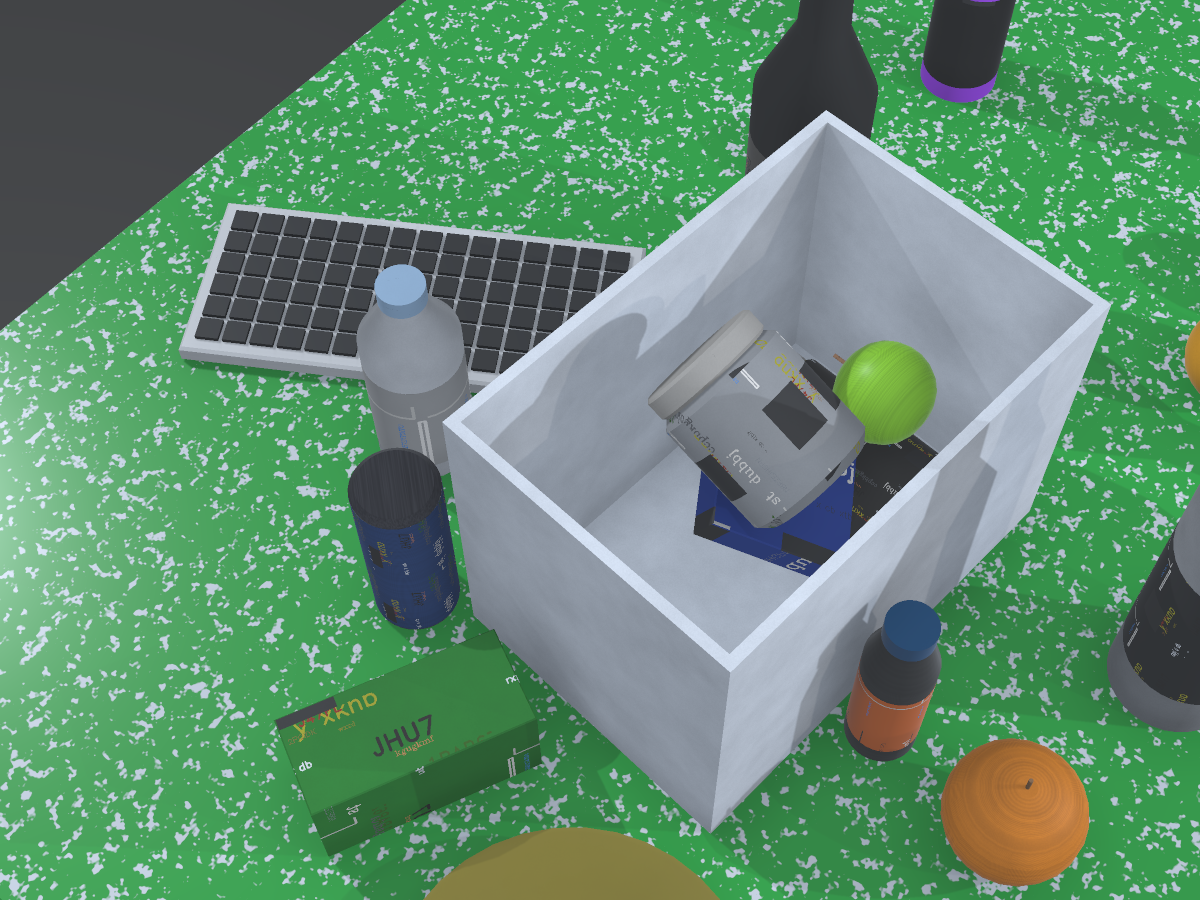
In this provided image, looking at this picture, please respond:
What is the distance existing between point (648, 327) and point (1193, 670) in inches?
14.12

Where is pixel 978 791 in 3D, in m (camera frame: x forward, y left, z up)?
(0.938, -0.205, -0.185)

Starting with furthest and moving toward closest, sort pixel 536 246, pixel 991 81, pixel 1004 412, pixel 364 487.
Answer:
pixel 991 81 > pixel 536 246 > pixel 364 487 > pixel 1004 412

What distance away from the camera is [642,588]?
83.5cm

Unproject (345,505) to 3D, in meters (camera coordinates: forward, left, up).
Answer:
(1.116, 0.164, -0.036)

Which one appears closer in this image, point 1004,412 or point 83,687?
point 1004,412

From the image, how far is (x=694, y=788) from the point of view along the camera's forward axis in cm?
96.5

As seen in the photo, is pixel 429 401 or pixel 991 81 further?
pixel 991 81

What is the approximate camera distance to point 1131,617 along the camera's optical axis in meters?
1.00

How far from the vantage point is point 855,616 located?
929 mm

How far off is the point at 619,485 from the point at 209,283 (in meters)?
0.33

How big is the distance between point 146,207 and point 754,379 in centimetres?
156.0

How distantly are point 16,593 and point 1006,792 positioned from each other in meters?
0.61

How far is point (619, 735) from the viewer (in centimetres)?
100.6

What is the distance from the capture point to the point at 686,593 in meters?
1.08

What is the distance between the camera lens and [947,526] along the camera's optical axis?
0.96 meters

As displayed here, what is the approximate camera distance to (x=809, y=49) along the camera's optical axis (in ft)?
3.30
